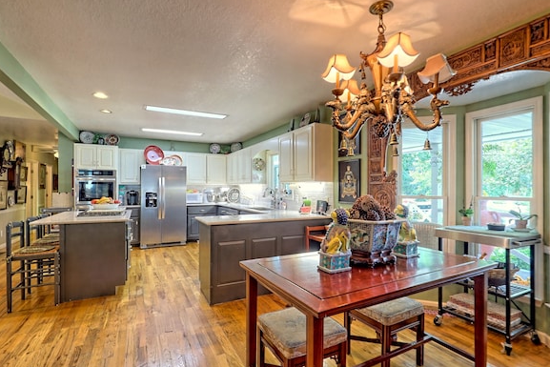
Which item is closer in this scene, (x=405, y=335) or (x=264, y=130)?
(x=405, y=335)

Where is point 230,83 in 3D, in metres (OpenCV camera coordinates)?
(-0.50, -1.11, 3.20)

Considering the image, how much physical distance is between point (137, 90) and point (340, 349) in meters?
3.41

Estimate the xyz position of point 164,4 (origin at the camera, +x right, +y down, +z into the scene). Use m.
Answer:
(-0.70, -1.14, 1.84)

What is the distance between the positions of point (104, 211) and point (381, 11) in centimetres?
417

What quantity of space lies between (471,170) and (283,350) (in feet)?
8.80

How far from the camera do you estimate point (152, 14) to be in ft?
6.38

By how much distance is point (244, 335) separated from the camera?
8.34 feet

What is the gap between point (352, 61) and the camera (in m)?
2.58

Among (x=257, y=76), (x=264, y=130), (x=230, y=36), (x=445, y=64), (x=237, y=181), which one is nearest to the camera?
(x=445, y=64)

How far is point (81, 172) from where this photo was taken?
5.80 meters

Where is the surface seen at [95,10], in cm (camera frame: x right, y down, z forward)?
(-117, -114, 191)

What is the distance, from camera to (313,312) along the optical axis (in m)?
1.10

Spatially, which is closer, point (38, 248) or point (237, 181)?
point (38, 248)

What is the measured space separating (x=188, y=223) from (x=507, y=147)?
5.97m

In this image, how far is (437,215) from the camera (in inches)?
124

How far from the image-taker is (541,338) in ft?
7.62

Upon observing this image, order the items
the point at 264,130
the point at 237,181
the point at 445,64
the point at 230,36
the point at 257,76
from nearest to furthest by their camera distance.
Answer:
the point at 445,64, the point at 230,36, the point at 257,76, the point at 264,130, the point at 237,181

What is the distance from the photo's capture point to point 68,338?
2.48 metres

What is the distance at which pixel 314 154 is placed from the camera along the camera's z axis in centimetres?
395

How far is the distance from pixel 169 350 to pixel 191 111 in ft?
10.6

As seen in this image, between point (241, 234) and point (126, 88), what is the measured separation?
2.18 meters
